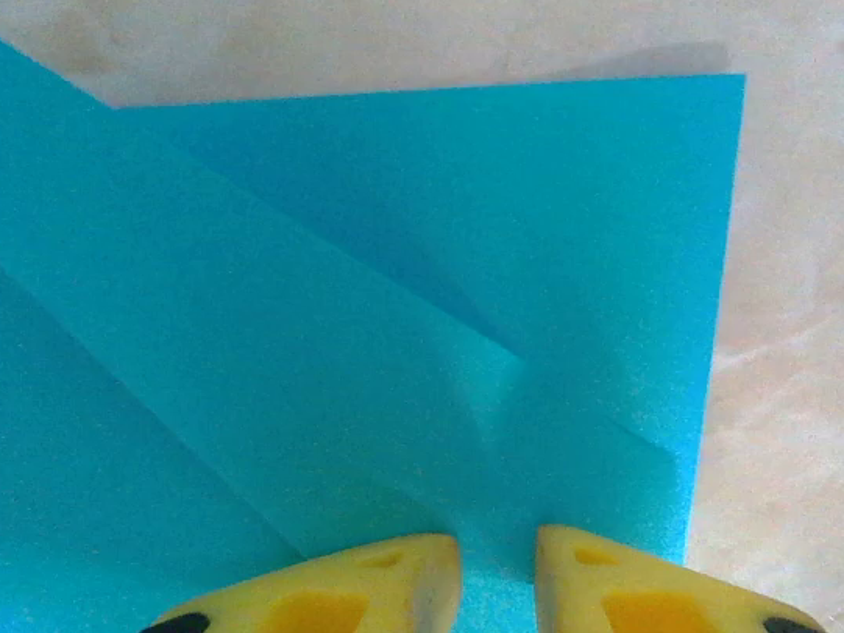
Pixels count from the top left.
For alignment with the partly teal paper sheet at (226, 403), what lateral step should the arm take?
1.1in left

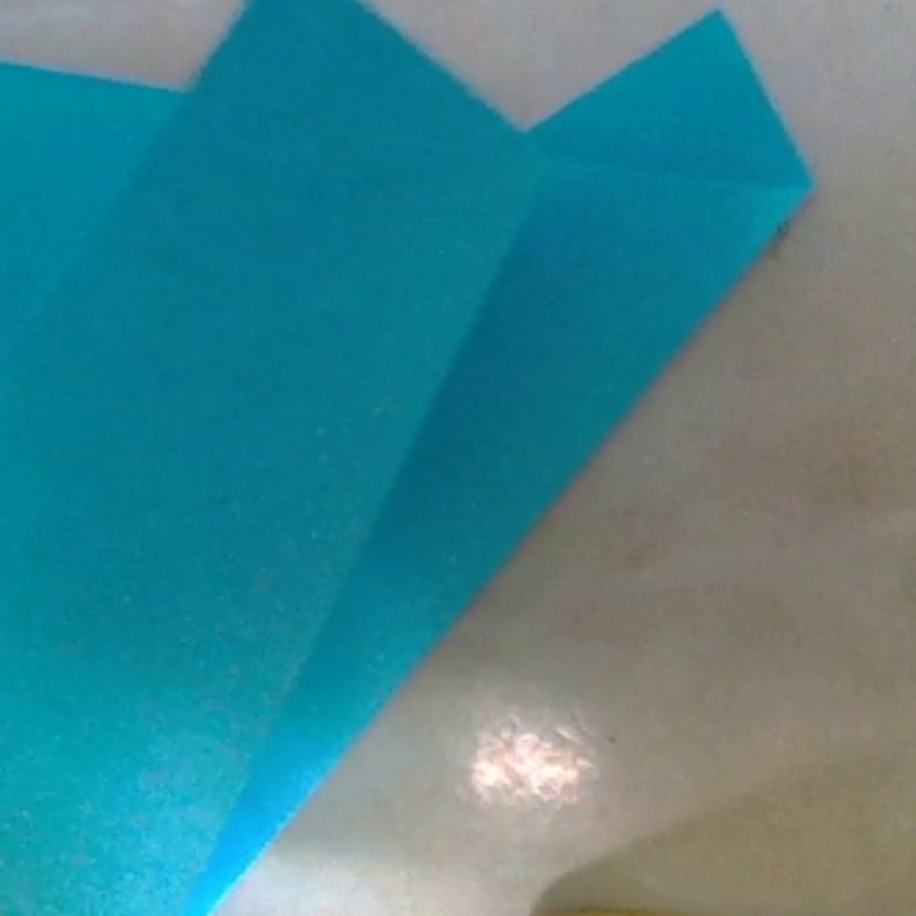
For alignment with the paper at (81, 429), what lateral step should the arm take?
0.7in left

